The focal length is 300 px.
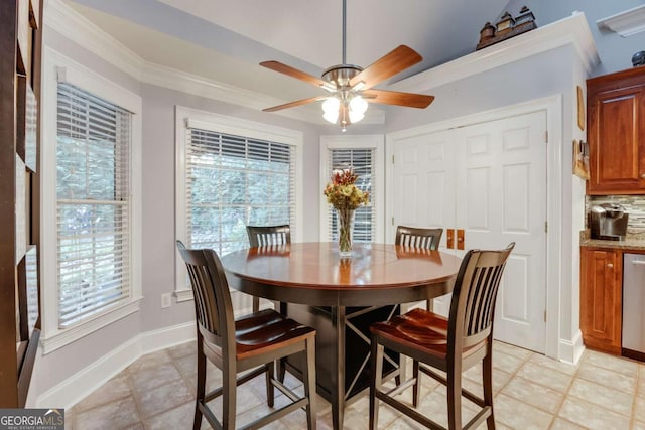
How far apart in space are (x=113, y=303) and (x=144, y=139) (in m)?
1.34

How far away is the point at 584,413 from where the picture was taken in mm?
1825

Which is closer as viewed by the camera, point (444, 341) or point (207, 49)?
point (444, 341)

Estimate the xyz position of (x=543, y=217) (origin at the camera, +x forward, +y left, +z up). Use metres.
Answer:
(2.55, -1.88, -0.02)

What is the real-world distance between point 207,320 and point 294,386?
107cm

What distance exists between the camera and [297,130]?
369 cm

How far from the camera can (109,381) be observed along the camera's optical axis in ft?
7.04

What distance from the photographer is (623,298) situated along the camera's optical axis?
245 cm

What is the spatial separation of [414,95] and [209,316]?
1794mm

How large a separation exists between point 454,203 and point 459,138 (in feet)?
2.20

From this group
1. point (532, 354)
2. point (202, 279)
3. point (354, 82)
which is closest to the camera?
point (202, 279)

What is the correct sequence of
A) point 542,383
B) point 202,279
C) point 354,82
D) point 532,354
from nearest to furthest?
point 202,279, point 354,82, point 542,383, point 532,354

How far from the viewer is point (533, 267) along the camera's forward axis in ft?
8.57

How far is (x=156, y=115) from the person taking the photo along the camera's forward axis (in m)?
2.61

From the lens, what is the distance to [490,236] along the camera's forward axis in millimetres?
2863

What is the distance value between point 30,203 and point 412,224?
3223 mm

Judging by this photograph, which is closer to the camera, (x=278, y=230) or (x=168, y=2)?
(x=168, y=2)

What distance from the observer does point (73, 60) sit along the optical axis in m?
1.91

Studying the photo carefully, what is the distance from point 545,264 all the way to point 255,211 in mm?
2800

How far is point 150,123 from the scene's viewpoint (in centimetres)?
257

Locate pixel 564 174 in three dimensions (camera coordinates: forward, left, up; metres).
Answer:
(2.44, -1.97, 0.33)

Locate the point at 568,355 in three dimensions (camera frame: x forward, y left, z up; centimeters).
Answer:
(241, -199, -114)

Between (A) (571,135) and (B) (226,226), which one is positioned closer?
(A) (571,135)
